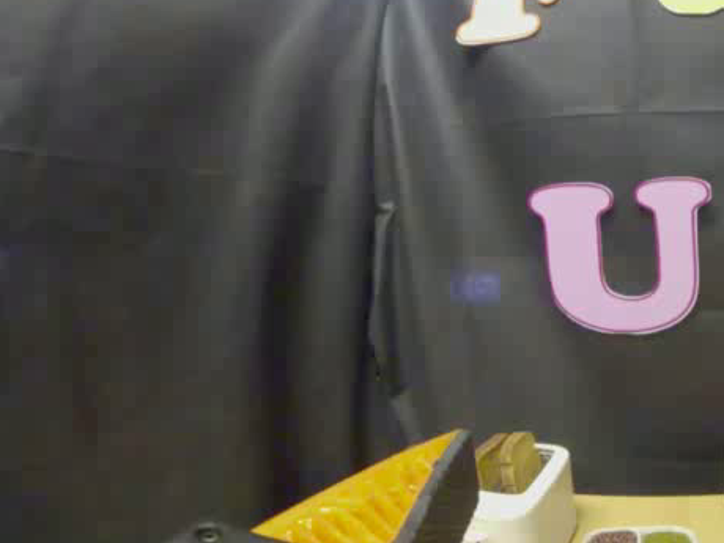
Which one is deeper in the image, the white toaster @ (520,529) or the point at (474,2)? The point at (474,2) is further.
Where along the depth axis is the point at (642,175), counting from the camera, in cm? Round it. 73 cm from the camera.
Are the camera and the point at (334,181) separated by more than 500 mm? yes
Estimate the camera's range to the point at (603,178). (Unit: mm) Approximately 772 mm.
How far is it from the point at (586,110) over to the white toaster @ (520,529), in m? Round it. Around 0.75 m, point to point.
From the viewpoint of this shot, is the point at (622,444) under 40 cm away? no
